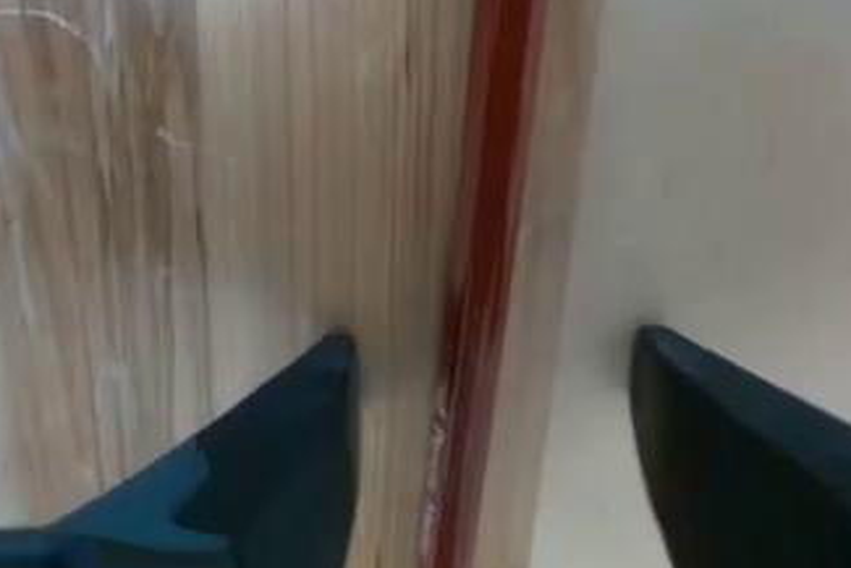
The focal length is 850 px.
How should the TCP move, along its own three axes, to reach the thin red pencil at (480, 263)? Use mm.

left by 2 / up by 17 / back by 6

